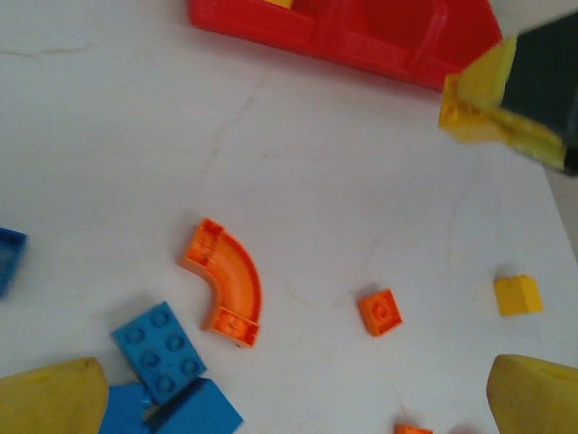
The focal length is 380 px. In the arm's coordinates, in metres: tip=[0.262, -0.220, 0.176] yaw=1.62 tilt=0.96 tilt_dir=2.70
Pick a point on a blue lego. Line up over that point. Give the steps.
Blue lego: at (154, 341)
Spot straight below the gripper: (149, 376)
Gap right in the picture ~ 0.000 m
Gap up in the picture ~ 0.018 m
Picture right, in the arm's axes = (cos(yaw), sin(yaw)) = (cos(1.62), sin(1.62)) = (-0.049, 0.999)
Picture up, in the arm's axes = (-sin(yaw), cos(yaw)) = (-0.999, -0.049)
Move = gap right * picture right + gap up * picture up = 0.000 * (-0.049, 0.999) + 0.018 * (-0.999, -0.049) = (-0.018, -0.001) m
Goal = tip + move = (0.262, -0.220) + (-0.018, -0.001) = (0.244, -0.221) m
Distance to move = sqrt((-0.018)**2 + (-0.001)**2) = 0.018 m
Lined up before the move (within 0.02 m)? 0.018 < 0.02, so yes
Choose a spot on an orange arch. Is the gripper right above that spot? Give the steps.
Orange arch: at (214, 256)
Spot straight below the gripper: (149, 376)
Gap right in the picture ~ 0.034 m
Gap up in the picture ~ 0.074 m
Picture right, in the arm's axes = (cos(yaw), sin(yaw)) = (cos(1.62), sin(1.62)) = (-0.049, 0.999)
Picture up, in the arm's axes = (-sin(yaw), cos(yaw)) = (-0.999, -0.049)
Move = gap right * picture right + gap up * picture up = 0.034 * (-0.049, 0.999) + 0.074 * (-0.999, -0.049) = (-0.076, 0.030) m
Goal = tip + move = (0.262, -0.220) + (-0.076, 0.030) = (0.186, -0.190) m
Distance to move = sqrt((-0.076)**2 + 0.030**2) = 0.082 m
Lined up (within 0.02 m)? 0.082 >= 0.02, so no
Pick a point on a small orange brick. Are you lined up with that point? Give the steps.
Small orange brick: at (381, 316)
Spot straight below the gripper: (149, 376)
Gap right in the picture ~ 0.187 m
Gap up in the picture ~ 0.047 m
Picture right, in the arm's axes = (cos(yaw), sin(yaw)) = (cos(1.62), sin(1.62)) = (-0.049, 0.999)
Picture up, in the arm's axes = (-sin(yaw), cos(yaw)) = (-0.999, -0.049)
Move = gap right * picture right + gap up * picture up = 0.187 * (-0.049, 0.999) + 0.047 * (-0.999, -0.049) = (-0.056, 0.185) m
Goal = tip + move = (0.262, -0.220) + (-0.056, 0.185) = (0.206, -0.035) m
Distance to move = sqrt((-0.056)**2 + 0.185**2) = 0.193 m
Lined up (within 0.02 m)? 0.193 >= 0.02, so no
